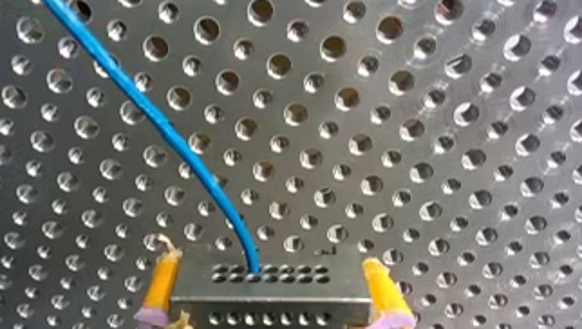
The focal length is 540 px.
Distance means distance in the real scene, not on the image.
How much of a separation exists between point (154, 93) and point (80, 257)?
0.315 feet

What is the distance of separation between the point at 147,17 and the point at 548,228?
7.14 inches

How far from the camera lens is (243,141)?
8.40 inches

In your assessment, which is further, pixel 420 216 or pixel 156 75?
pixel 420 216

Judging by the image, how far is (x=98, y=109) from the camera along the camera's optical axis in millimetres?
205

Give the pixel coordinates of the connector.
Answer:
(268, 306)

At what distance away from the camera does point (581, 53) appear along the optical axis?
0.190 meters

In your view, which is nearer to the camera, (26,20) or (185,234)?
(26,20)

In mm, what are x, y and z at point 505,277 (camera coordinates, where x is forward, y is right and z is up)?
(249, 96, -51)

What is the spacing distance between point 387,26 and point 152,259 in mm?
143

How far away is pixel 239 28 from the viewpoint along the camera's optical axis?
0.617ft

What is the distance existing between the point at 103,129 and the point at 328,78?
88mm

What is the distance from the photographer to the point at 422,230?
0.236 metres

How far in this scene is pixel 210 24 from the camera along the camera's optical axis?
0.192 meters

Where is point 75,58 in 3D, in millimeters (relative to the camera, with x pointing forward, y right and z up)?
(195, -78, 38)

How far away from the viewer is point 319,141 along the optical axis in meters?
0.213

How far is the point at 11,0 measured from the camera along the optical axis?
0.180 m

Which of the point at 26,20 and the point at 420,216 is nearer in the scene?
the point at 26,20
